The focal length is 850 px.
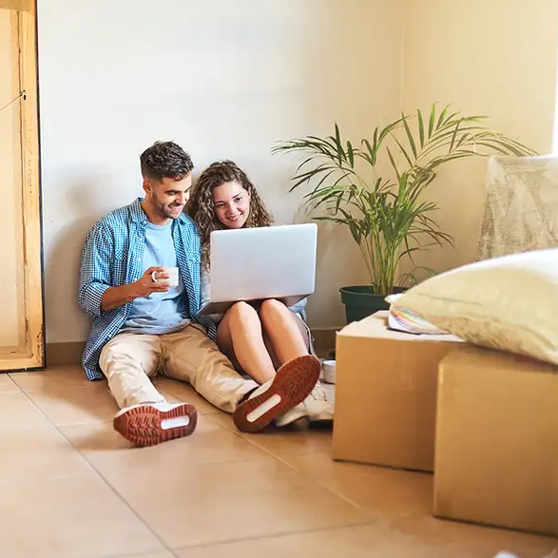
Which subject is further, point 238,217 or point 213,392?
point 238,217

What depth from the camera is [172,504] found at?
174cm

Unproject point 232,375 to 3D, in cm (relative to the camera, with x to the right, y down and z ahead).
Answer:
(-14, 30, 258)

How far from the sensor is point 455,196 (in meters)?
3.30

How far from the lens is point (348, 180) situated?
3.49 metres

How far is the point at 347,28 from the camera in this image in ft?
11.2

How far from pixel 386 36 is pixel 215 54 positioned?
75cm

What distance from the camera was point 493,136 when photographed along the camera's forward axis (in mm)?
3068

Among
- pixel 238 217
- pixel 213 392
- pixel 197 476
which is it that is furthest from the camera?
pixel 238 217

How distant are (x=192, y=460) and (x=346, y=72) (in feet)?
6.38

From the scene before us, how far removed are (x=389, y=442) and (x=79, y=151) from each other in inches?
65.4

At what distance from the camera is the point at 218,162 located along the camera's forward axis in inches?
126

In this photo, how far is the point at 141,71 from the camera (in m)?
3.10

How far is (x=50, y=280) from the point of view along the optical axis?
3068 mm

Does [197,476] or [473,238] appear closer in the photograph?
[197,476]

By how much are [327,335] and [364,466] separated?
4.94 ft

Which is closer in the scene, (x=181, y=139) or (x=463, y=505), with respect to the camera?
(x=463, y=505)

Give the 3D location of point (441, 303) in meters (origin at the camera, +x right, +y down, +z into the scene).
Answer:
(0.33, 0.05, 1.72)

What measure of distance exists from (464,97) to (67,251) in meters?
1.60

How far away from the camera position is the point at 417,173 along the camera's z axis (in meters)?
3.14

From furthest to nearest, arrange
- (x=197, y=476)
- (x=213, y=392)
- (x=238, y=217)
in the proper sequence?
1. (x=238, y=217)
2. (x=213, y=392)
3. (x=197, y=476)

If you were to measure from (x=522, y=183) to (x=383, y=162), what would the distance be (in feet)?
3.26

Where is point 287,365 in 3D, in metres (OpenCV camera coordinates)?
(0.02, 0.22, 2.17)
